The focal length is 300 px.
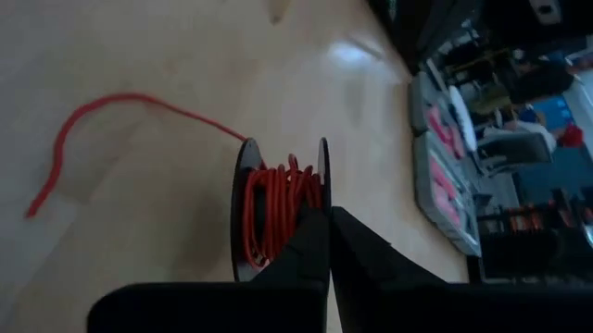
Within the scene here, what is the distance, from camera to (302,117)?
0.24m

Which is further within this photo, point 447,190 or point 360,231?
point 447,190

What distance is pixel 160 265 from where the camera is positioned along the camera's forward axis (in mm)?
130

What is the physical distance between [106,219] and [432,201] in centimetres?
34.5

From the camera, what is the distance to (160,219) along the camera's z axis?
13.5 cm

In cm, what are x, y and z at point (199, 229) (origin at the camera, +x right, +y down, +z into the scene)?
(-4.9, 3.0, 14.8)

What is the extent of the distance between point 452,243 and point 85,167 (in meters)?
0.48

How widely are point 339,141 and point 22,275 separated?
228 mm

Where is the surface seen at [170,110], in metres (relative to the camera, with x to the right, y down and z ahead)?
(-0.065, -0.029, 0.153)

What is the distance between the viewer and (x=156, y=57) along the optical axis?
0.507 ft

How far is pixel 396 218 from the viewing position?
1.073ft

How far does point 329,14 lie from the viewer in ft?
1.09

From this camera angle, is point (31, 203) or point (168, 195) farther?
point (168, 195)

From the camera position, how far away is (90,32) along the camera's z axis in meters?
0.13

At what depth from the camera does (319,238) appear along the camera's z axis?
0.252 feet

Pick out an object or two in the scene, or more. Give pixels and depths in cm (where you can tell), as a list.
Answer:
- thin bright red wire [273,215]
- black plastic spool [243,212]: 12.2 cm

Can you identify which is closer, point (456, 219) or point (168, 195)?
point (168, 195)

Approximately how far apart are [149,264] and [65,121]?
66 millimetres
